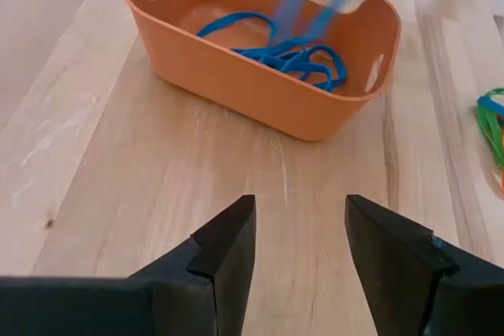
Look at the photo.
Forward gap along the approach axis between gripper tips and the orange basket at <259, 70>?
Around 7.4 cm to go.
If the gripper were to line up with the orange basket at <259, 70>, would it shift left or right?
From what I can see, left.
